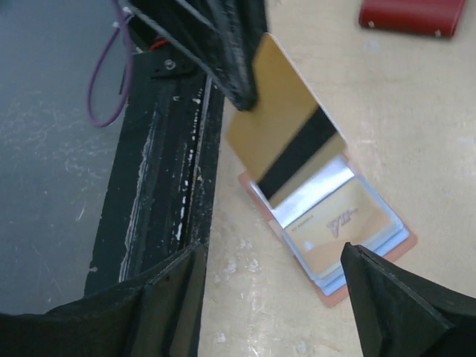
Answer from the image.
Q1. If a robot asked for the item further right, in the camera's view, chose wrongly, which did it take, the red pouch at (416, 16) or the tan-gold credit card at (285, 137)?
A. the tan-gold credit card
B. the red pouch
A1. A

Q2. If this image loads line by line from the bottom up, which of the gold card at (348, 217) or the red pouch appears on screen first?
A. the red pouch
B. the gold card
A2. B

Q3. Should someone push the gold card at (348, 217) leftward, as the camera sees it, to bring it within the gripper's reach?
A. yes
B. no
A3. A

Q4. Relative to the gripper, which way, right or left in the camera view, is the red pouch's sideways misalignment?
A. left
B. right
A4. B

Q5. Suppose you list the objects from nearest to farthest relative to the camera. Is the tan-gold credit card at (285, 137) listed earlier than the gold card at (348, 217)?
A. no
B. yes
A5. B

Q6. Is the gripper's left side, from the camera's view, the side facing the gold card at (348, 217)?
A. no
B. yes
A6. A

